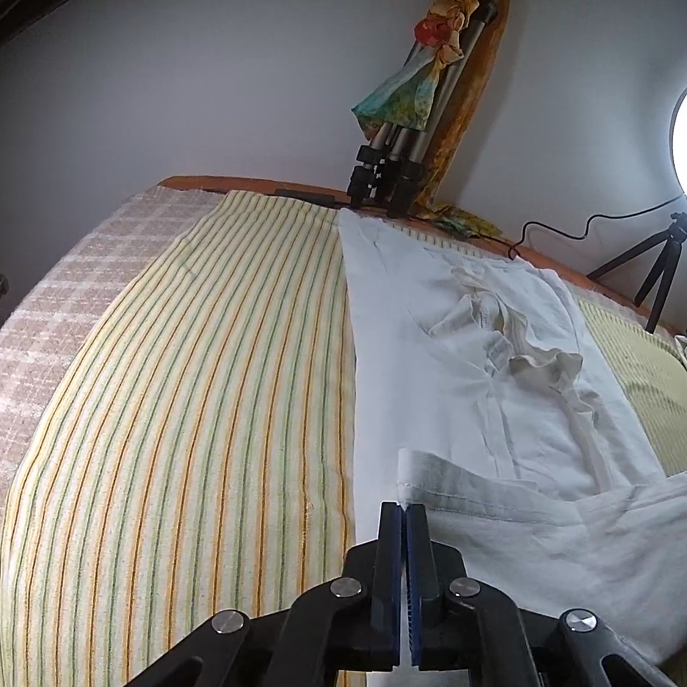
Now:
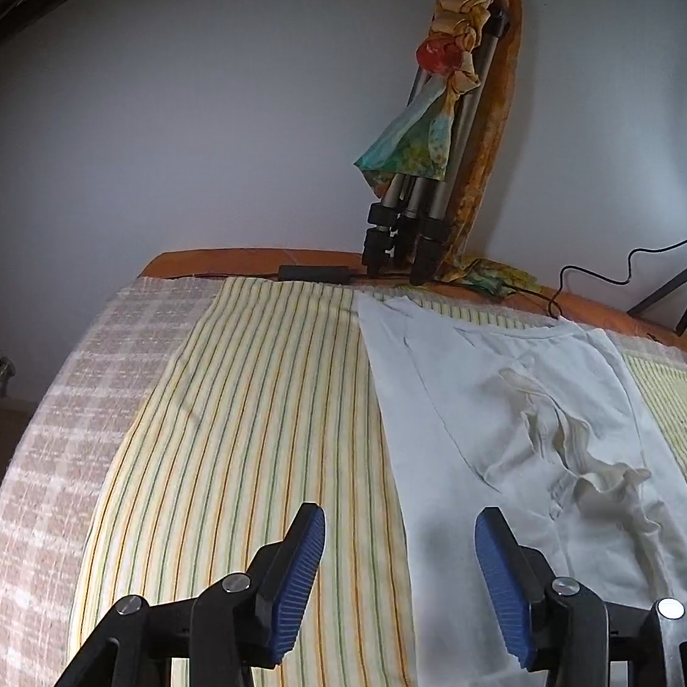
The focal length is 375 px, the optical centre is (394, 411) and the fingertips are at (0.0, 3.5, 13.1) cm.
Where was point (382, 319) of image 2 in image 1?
[358, 227]
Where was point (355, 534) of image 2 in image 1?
[312, 355]
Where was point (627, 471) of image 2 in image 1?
[560, 354]
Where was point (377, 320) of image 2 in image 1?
[354, 226]
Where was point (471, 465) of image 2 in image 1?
[418, 323]
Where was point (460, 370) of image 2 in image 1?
[419, 268]
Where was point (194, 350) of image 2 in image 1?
[197, 234]
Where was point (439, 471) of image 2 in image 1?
[391, 323]
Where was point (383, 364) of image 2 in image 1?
[354, 254]
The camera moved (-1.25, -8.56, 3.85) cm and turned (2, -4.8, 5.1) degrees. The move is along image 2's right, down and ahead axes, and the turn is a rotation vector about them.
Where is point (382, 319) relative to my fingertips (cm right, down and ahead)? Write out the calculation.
Match in image 1: (358, 227)
Lens distortion: too large to triangulate
Depth by eye ~ 28.9 cm
Right of the camera = (x - centre x) * depth / focal length = (382 - 394) * 28.9 / 375 = -0.9 cm
Down from the camera = (y - centre y) * depth / focal length = (319 - 411) * 28.9 / 375 = -7.1 cm
Offset = (right, down, depth) - fingertips = (-0.9, -7.1, 28.9) - (0.0, 3.5, 13.1) = (-0.9, -10.6, 15.8) cm
Between the fingers? no
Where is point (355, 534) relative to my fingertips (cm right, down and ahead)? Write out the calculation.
Match in image 1: (312, 355)
Lens distortion: small
With the camera's turn undone = (312, 355) rotated by (-2, 4.8, -5.1) degrees = (341, 375)
Parallax in y = 375 - 534 = -159 px
Pixels from centre = 375 - 411 = -36 px
Depth = (focal length * move down - pixels from centre * move ahead) / parallax = (375 * (-8.56) - (-36) * 3.85) / (-159) = (-3210 - (-138.6)) / (-159) = -3071.4 / (-159) = 19.3 cm
Right of the camera ~ -2.1 cm
Down from the camera ~ 6.7 cm
Offset = (right, down, depth) - fingertips = (-2.1, 6.7, 19.3) - (0.0, 3.5, 13.1) = (-2.1, 3.2, 6.2) cm
Between the fingers? no
